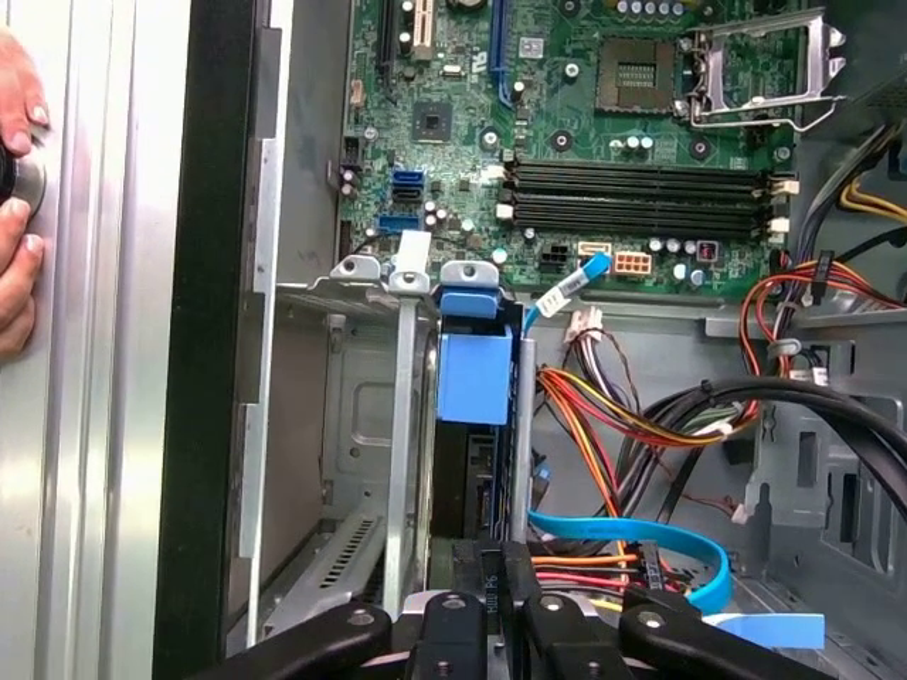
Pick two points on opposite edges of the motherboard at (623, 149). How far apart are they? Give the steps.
Actual span: about 24.2 cm
Endpoints: (343, 147), (793, 151)
Span in the image = sqrt((793 - 343)^2 + (151 - 147)^2) = 450 px
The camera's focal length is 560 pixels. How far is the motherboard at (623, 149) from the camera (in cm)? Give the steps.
Depth = focal length * actual span / span in the image = 560 * 24.2 / 450 = 30.1 cm
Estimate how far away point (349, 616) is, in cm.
10.3
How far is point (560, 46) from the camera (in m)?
0.305
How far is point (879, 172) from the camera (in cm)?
30.6
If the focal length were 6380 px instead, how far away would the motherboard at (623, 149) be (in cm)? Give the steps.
Depth = focal length * actual span / span in the image = 6380 * 24.2 / 450 = 343.1 cm
